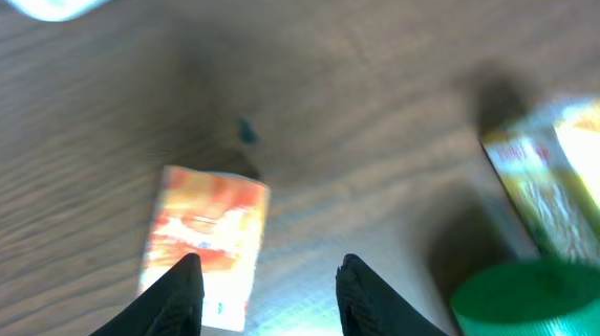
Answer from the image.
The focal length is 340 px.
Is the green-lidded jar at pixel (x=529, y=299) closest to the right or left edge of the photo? Right.
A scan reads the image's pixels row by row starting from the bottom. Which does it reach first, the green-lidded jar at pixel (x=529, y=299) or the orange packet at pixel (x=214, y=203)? The green-lidded jar.
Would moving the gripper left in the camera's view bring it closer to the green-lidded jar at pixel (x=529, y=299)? No.
